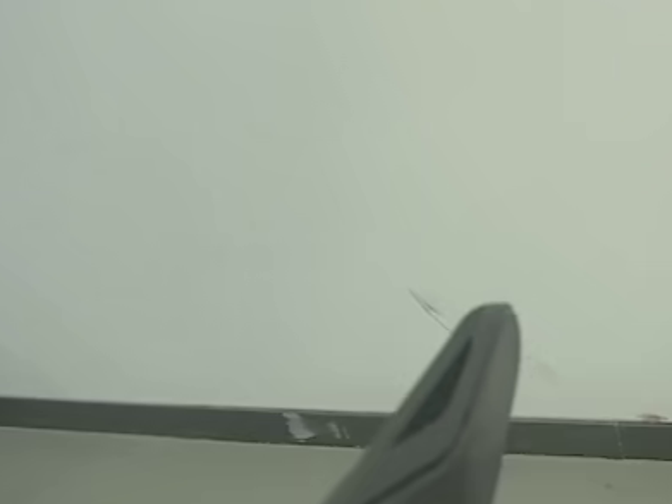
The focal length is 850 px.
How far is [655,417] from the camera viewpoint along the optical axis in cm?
70.7

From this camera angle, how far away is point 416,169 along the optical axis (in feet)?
2.29

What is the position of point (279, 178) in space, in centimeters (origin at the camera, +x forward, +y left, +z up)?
(77.5, 4.2, 6.2)

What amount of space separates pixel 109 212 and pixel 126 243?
33 mm

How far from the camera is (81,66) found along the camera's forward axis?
815mm

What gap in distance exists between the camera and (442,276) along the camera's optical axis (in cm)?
74.3

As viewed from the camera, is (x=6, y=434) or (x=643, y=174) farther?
(x=6, y=434)

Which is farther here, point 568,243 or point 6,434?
point 6,434

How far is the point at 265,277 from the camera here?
84.9 centimetres

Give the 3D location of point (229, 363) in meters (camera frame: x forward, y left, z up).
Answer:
(0.945, 0.100, -0.115)

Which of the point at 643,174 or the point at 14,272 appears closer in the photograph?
the point at 643,174

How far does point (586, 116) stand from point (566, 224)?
9.5 centimetres

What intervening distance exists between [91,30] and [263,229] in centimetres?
20.3

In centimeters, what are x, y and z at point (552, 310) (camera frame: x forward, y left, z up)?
(70.3, -17.7, -4.8)

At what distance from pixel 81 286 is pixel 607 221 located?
568mm

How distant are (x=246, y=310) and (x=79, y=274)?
186 millimetres

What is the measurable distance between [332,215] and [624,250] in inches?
10.07

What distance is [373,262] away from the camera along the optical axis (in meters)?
0.77

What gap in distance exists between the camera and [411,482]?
3.15 inches

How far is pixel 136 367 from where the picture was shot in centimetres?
101.9

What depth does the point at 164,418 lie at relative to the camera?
104.2cm
